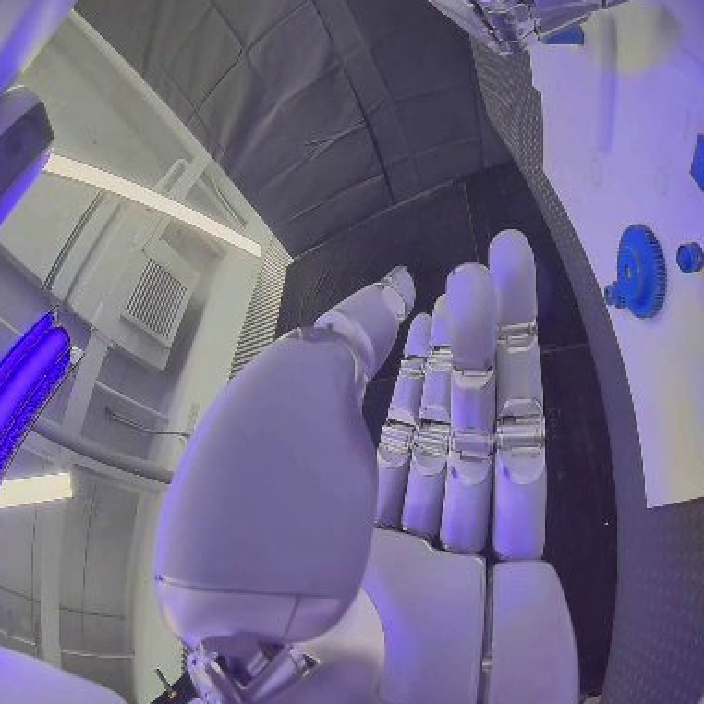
What distance separates the point at (326, 292) from the camera, in cm? Use a full sentence.
=> The distance from the camera to the point at (326, 292) comes out to 110.7 centimeters.
What distance separates the point at (453, 182) from the camera, in cm? Use a full sentence.
=> The distance from the camera to the point at (453, 182) comes out to 97.4 centimeters.
What distance separates the point at (466, 115) from the camera, in cm? Use a full sentence.
=> The distance from the camera to the point at (466, 115) comes out to 77.2 centimeters.
What distance separates the point at (159, 305) from the camera, in cm? Use a full sentence.
=> The distance from the camera to the point at (159, 305) comes out to 159.9 centimeters.
What distance separates the point at (331, 113) from the camera, in cm? Use a full sentence.
=> The distance from the camera to the point at (331, 113) comes out to 84.9 centimeters.
